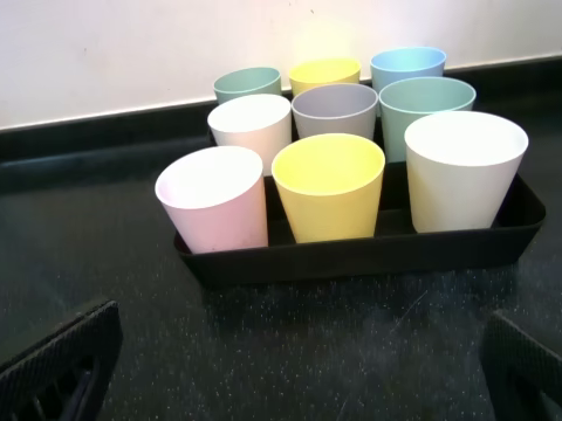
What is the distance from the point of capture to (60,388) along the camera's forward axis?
0.243 feet

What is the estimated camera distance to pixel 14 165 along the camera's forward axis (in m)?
0.557

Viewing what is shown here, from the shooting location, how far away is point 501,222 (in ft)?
1.002

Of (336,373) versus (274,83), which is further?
(274,83)

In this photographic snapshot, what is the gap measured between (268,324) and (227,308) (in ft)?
0.120

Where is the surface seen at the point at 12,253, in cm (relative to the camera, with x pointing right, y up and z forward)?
(-27.4, -4.4, 38.5)

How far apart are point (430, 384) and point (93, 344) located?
0.657ft

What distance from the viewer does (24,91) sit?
0.543m

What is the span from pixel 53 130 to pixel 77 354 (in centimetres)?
57.1

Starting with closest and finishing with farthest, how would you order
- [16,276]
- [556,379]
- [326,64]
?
[556,379]
[16,276]
[326,64]

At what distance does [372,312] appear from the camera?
10.40 inches

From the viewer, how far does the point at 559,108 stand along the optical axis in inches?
17.93

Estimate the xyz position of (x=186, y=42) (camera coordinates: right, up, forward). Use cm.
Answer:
(-12.4, 22.1, 49.8)

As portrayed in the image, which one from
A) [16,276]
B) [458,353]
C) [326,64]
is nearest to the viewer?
[458,353]

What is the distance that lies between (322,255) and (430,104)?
0.201 meters

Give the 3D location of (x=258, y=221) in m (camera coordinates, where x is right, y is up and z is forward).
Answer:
(-0.017, -0.008, 0.289)

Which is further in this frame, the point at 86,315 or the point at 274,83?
the point at 274,83

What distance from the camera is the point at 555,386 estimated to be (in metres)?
0.068

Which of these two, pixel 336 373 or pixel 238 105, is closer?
pixel 336 373

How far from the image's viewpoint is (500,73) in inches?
18.60

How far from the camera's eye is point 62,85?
537 mm

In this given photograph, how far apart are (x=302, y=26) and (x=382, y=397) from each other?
0.429m

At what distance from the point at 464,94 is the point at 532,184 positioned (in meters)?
0.104
